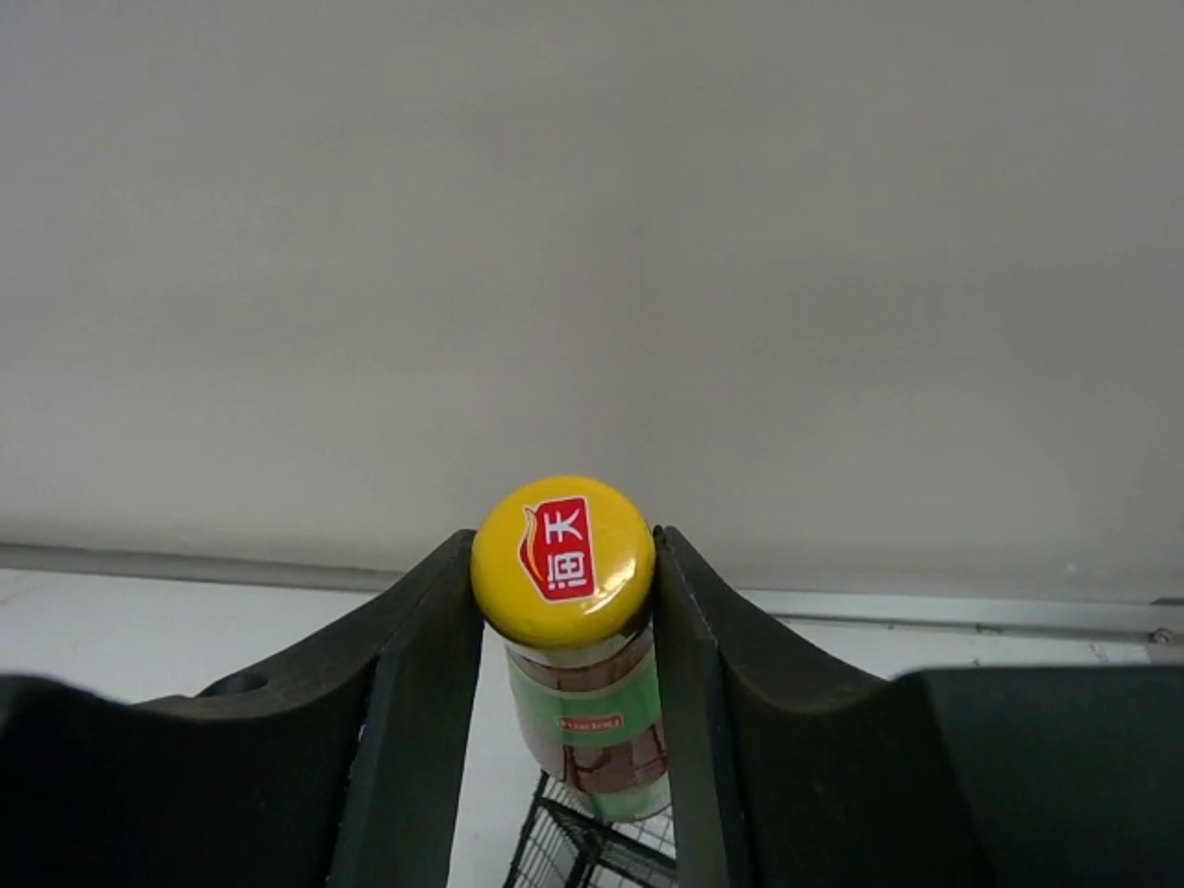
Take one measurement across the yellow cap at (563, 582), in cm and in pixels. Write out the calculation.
Actual span ≈ 3.3 cm
Opposite edges: (563, 476), (563, 646)
Apparent span = 646 − 476 = 170 px
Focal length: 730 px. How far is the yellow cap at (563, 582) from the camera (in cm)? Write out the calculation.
Depth = focal length × actual span / apparent span = 730 × 3.3 / 170 = 14.2 cm
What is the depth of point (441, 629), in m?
0.10
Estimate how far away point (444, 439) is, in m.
0.46
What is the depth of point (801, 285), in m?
0.33
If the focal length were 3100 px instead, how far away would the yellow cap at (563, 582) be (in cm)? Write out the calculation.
Depth = focal length × actual span / apparent span = 3100 × 3.3 / 170 = 60.2 cm
